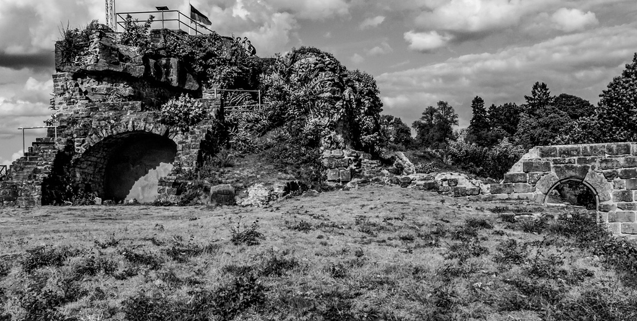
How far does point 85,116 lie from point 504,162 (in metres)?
22.0

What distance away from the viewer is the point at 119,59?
2136cm

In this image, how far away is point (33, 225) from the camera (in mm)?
11568

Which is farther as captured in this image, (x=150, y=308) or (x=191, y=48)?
(x=191, y=48)

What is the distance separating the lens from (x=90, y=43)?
69.3 ft

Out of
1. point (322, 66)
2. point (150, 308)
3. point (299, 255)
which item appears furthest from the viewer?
point (322, 66)

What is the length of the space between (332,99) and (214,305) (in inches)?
553

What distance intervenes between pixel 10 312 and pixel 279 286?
2530mm

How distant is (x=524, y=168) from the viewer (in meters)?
12.0

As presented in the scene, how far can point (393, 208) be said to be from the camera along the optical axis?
12480mm

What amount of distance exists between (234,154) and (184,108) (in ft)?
7.05

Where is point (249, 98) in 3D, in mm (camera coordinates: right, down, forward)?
(-2290, -2049, 21663)

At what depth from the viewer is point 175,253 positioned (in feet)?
25.3

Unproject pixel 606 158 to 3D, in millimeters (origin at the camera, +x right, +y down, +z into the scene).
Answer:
(4946, -34, 11618)

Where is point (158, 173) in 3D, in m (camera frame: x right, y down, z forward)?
(-4.92, 0.40, 20.19)

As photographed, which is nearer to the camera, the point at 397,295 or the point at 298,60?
the point at 397,295

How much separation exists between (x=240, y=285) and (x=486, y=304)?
8.08 ft

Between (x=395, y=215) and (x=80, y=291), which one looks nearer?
(x=80, y=291)

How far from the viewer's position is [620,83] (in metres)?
30.1

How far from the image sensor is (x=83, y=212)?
14303 millimetres

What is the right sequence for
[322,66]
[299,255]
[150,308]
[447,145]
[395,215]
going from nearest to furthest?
1. [150,308]
2. [299,255]
3. [395,215]
4. [322,66]
5. [447,145]

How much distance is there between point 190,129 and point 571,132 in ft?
64.1

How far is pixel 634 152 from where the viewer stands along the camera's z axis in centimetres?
1156
